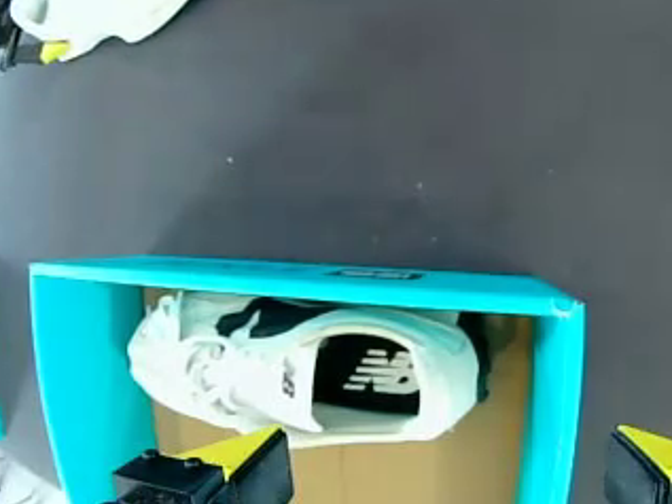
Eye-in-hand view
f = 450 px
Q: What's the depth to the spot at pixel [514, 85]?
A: 31 cm
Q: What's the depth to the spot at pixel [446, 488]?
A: 32 cm
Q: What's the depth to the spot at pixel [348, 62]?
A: 35 cm
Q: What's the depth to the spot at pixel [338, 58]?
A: 36 cm
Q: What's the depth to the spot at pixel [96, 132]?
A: 45 cm
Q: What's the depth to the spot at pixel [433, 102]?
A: 33 cm
